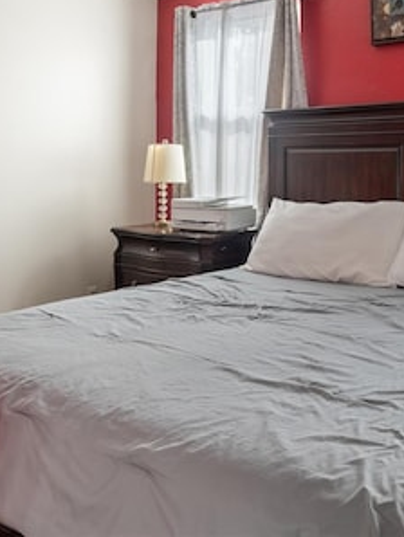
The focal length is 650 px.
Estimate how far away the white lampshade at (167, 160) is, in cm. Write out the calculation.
Edges: (165, 140), (165, 183)
Real size ≈ 25.7 cm
Size in pixels = 183 - 140 = 43 px
Depth = focal length · real size / size in pixels = 650 · 25.7 / 43 = 388.5 cm
